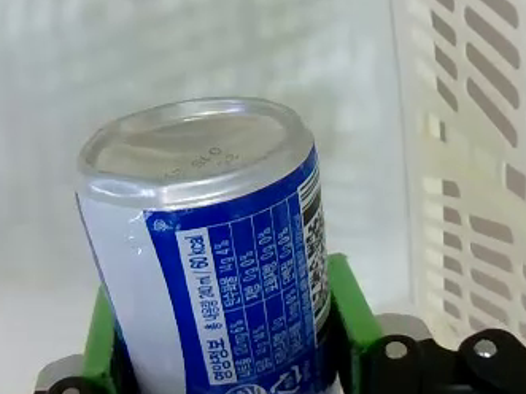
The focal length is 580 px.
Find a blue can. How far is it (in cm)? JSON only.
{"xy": [215, 291], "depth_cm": 10.3}
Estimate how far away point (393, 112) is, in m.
0.227
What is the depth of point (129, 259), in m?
0.106
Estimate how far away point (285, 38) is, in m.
0.214
